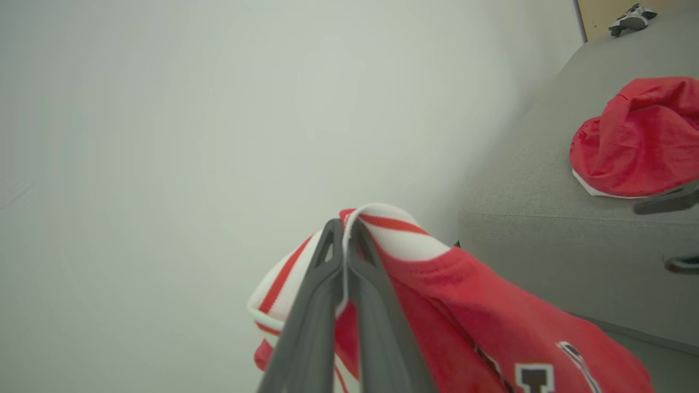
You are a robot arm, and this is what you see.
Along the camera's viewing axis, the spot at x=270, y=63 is sixty-three centimetres out.
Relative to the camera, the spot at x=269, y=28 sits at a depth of sixty-two centimetres.
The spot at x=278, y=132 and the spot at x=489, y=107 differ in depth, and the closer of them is the spot at x=278, y=132.
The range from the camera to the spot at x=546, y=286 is fifty-three centimetres.
